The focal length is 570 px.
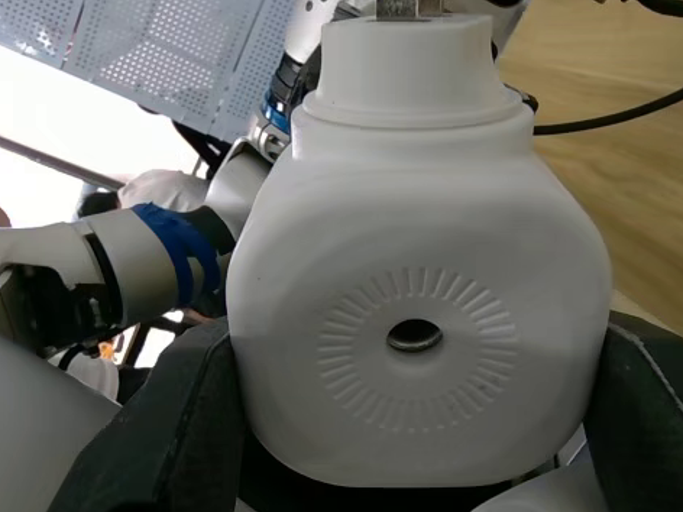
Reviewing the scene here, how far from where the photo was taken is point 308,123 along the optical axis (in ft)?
0.270

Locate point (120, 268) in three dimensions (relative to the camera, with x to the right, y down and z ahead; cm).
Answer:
(-11.1, 0.7, 28.7)

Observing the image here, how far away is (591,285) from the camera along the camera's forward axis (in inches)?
3.06

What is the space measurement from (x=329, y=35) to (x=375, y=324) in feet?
0.137

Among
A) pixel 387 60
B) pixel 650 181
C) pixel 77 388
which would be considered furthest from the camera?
pixel 650 181

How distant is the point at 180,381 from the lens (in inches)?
3.02

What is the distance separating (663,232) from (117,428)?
1.229 feet

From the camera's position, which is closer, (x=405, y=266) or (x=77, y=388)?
(x=405, y=266)

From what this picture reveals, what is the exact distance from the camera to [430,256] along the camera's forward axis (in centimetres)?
7.6

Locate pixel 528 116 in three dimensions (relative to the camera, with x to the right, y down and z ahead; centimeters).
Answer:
(2.7, -2.0, 7.9)

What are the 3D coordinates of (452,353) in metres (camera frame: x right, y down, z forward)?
(0.017, 0.015, 0.084)

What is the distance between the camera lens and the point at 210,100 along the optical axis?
1.375m

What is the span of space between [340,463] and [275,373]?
2.1 cm

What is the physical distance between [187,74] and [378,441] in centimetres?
138.2

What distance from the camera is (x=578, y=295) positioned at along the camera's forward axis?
78mm

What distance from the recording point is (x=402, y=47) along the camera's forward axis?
7.4 centimetres

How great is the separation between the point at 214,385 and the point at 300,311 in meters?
0.016

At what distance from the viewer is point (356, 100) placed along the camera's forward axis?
79 millimetres

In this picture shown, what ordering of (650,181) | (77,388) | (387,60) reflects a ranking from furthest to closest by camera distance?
1. (650,181)
2. (77,388)
3. (387,60)

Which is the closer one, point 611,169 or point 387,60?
point 387,60

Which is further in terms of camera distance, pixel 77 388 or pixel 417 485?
pixel 77 388

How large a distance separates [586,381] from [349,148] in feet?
0.165

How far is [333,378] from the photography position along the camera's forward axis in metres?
0.086
